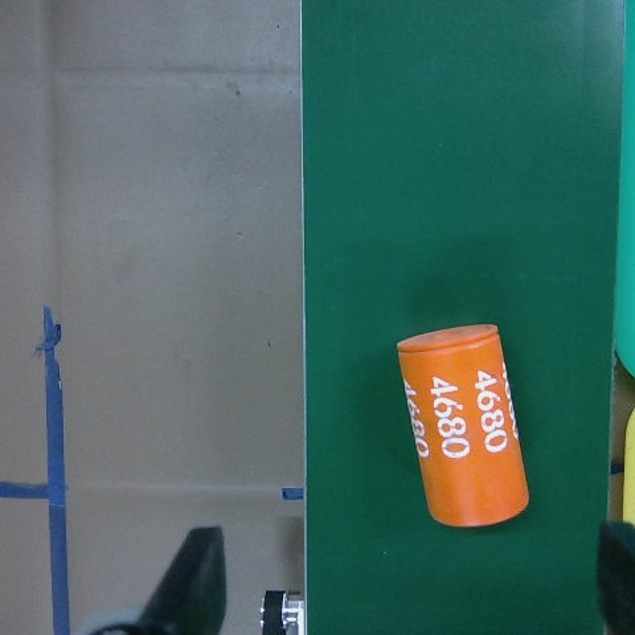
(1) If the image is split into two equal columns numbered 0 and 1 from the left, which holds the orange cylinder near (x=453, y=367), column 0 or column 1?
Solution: Column 1
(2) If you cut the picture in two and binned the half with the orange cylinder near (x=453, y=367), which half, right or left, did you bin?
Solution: Right
